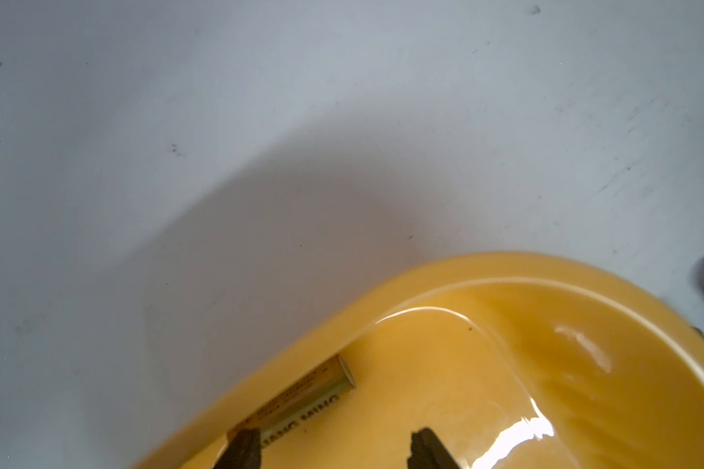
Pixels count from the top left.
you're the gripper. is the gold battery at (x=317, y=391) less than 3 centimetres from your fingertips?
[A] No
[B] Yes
[B]
